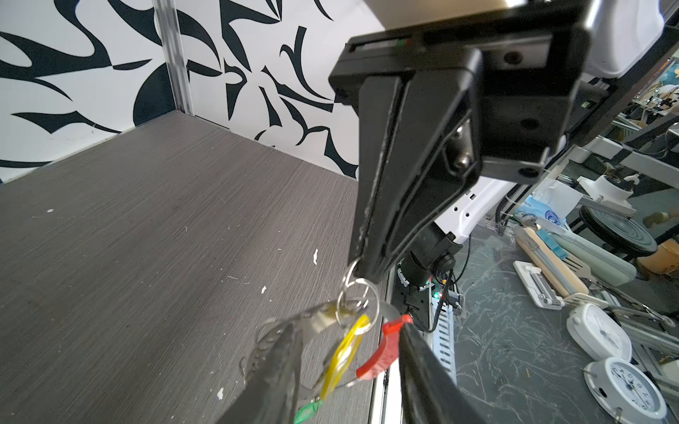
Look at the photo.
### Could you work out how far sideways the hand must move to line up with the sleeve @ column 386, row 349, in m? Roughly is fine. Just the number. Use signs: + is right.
0.02

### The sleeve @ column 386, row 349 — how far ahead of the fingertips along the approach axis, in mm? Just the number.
8

